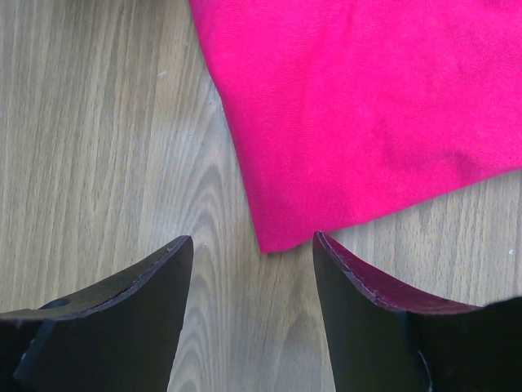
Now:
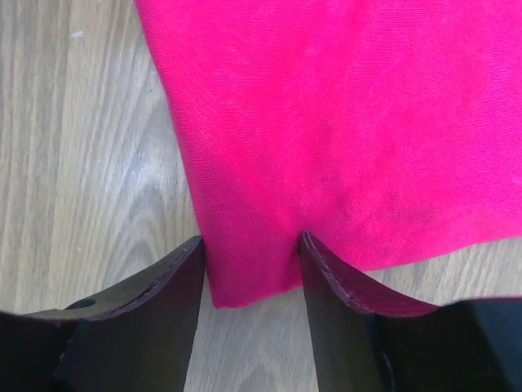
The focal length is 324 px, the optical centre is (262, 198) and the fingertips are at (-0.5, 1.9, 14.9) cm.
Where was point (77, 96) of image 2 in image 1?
[161, 112]
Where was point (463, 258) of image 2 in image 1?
[458, 206]
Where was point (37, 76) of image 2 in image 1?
[136, 102]
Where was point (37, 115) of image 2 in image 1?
[135, 127]
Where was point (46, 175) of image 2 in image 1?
[138, 168]
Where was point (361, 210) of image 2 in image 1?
[369, 166]
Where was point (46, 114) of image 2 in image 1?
[141, 126]
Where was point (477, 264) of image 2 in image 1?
[471, 211]
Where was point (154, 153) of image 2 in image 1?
[214, 146]
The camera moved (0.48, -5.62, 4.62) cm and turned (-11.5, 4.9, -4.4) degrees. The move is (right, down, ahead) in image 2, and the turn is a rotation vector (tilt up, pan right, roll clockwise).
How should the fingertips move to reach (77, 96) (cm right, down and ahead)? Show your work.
Match in image 1: (161, 112)
Lens distortion: small
Without the rotation = (161, 112) rotated by (11.5, -4.9, 4.4) degrees = (130, 23)
Shift in y = 23 - 96 = -73 px
Pixels from centre = 23 - 198 = -175 px
Depth = (focal length * move down - pixels from centre * move ahead) / shift = (324 * (-5.62) - (-175) * 4.62) / (-73) = (-1820.88 - (-808.5)) / (-73) = -1012.38 / (-73) = 13.9 cm
Right of the camera = (x - centre x) * depth / focal length = (77 - 262) * 13.9 / 324 = -7.9 cm
Down from the camera = (y - centre y) * depth / focal length = (96 - 198) * 13.9 / 324 = -4.4 cm
Offset = (right, down, depth) - fingertips = (-7.9, -4.4, 13.9) - (-0.5, 1.9, 14.9) = (-7.4, -6.3, -1.0) cm
Between the fingers? no
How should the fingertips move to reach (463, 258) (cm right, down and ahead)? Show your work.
Match in image 1: (458, 206)
Lens distortion: small
Without the rotation = (458, 206) rotated by (11.5, -4.9, 4.4) degrees = (425, 155)
Shift in y = 155 - 258 = -103 px
Pixels from centre = 155 - 198 = -43 px
Depth = (focal length * move down - pixels from centre * move ahead) / shift = (324 * (-5.62) - (-43) * 4.62) / (-103) = (-1820.88 - (-198.66)) / (-103) = -1622.22 / (-103) = 15.7 cm
Right of the camera: about 9.9 cm
Down from the camera: about 3.0 cm
Offset = (right, down, depth) - fingertips = (9.9, 3.0, 15.7) - (-0.5, 1.9, 14.9) = (10.4, 1.1, 0.8) cm
Between the fingers? no
